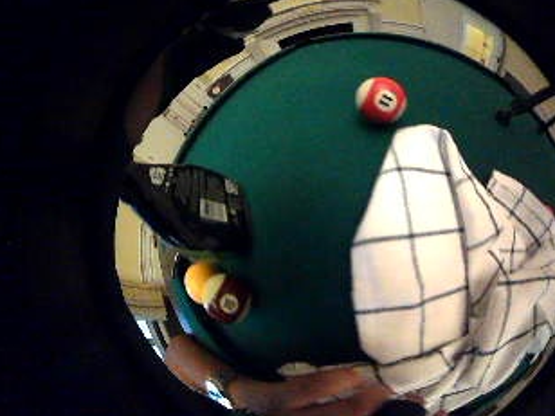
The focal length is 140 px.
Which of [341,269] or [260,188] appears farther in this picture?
[260,188]

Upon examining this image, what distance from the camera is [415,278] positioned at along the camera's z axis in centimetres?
5.3

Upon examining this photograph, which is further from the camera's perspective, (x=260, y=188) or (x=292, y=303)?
(x=260, y=188)

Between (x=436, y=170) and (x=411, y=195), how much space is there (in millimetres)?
38

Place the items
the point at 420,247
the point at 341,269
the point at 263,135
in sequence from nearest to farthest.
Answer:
the point at 420,247 < the point at 341,269 < the point at 263,135

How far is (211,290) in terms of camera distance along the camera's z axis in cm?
11.0

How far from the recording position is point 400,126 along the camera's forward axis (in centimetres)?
9.5

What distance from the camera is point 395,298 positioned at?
57 mm

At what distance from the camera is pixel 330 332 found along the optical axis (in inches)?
3.40

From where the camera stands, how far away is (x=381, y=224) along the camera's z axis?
0.258ft

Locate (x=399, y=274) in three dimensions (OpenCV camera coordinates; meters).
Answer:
(0.080, 0.047, 0.061)

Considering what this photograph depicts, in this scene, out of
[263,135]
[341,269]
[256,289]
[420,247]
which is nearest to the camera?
[420,247]

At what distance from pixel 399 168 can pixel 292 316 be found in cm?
16.7

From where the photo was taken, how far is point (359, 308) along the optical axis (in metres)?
0.073

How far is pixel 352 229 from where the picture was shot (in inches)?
4.05

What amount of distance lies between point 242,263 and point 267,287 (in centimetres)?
4.1

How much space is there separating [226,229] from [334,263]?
10.3 cm

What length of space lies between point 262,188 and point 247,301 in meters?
0.124

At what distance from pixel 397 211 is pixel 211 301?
0.169 m

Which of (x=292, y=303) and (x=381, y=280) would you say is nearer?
(x=381, y=280)

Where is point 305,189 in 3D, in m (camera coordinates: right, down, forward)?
(0.027, -0.018, 0.135)

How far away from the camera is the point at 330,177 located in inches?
4.89

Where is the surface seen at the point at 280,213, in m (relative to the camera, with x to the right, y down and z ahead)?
(0.003, 0.006, 0.144)
